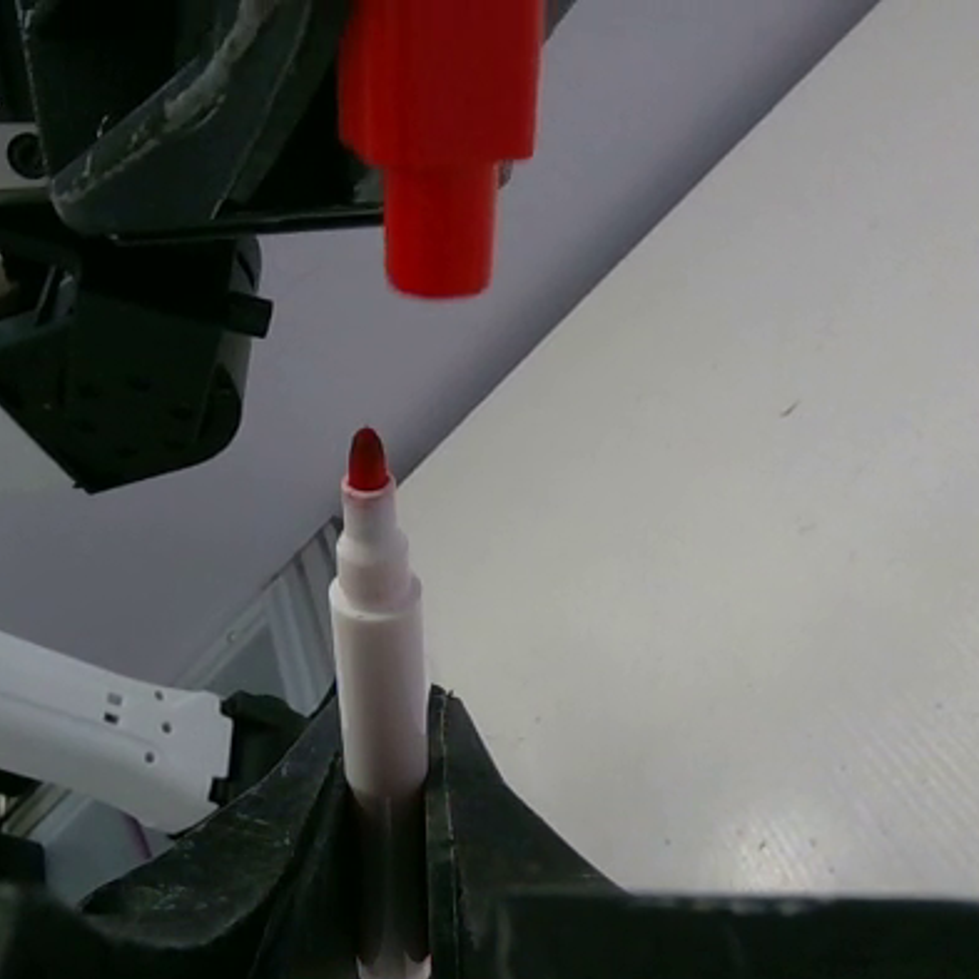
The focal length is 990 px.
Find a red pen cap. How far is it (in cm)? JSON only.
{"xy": [439, 73], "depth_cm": 6.9}
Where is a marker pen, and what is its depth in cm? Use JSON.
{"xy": [377, 629], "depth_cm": 9.3}
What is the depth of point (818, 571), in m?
0.491
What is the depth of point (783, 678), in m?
0.479
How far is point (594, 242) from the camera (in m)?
0.725
